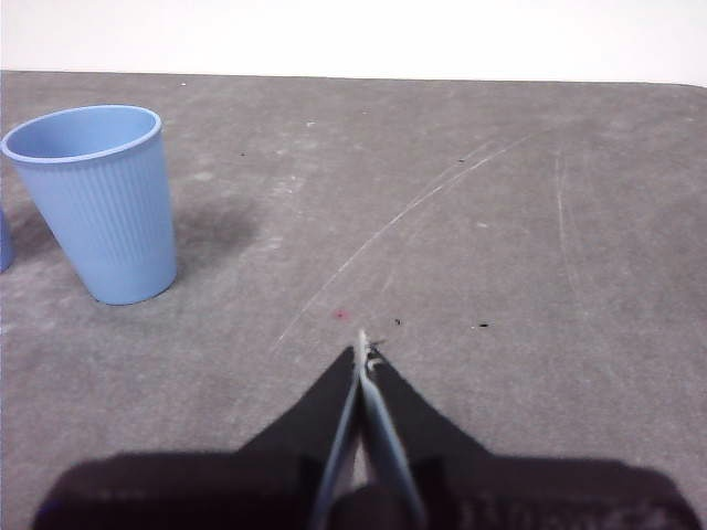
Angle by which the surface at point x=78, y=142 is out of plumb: 11 degrees
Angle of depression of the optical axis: 37 degrees
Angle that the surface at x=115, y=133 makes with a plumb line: 15 degrees
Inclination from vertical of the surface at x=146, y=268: 7 degrees
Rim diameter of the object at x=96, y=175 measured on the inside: 8 centimetres
